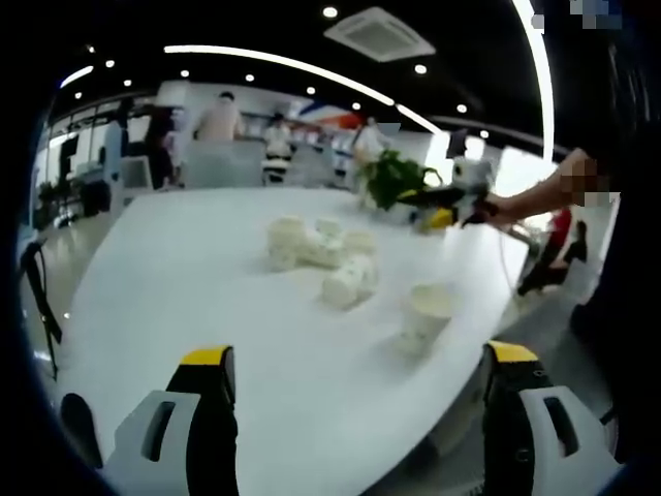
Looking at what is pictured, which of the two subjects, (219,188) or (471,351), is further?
(219,188)

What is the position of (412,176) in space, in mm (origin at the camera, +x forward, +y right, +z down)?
(794, 229, -300)

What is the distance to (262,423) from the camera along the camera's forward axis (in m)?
0.151

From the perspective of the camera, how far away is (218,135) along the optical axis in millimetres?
1746

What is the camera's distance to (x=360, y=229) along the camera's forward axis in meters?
0.744

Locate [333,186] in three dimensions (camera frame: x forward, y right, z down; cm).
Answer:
(273.3, -25.9, -86.4)

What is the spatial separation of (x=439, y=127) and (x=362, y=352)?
5910 millimetres

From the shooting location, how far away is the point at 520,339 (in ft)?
0.933

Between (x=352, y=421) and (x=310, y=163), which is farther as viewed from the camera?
(x=310, y=163)

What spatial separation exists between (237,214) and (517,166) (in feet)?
18.236

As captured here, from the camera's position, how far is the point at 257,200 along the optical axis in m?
0.835

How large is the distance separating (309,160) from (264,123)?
113.22 inches

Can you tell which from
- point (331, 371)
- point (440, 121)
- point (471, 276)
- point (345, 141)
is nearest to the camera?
point (331, 371)

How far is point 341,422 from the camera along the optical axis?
173mm

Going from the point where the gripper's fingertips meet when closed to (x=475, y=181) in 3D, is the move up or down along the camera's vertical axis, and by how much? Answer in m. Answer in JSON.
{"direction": "up", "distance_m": 0.187}

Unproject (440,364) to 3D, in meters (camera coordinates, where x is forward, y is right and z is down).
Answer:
(0.267, 0.124, 0.156)

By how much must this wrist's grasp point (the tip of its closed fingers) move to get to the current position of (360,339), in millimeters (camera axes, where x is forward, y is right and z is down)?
(167, 13, 69)

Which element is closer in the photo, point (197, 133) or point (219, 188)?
point (219, 188)

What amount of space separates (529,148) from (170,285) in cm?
594.4

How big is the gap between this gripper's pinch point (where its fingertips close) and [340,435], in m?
0.129

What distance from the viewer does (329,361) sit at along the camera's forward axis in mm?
246

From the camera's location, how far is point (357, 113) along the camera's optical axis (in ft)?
16.653

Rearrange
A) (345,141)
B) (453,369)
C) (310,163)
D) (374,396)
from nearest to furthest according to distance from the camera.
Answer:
(374,396)
(453,369)
(310,163)
(345,141)

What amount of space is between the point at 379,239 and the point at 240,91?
201.19 inches

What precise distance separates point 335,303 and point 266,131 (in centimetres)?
506.0

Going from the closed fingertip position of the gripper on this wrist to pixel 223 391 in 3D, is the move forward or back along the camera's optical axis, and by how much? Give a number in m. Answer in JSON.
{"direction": "back", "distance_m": 0.058}

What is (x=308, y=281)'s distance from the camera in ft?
1.293
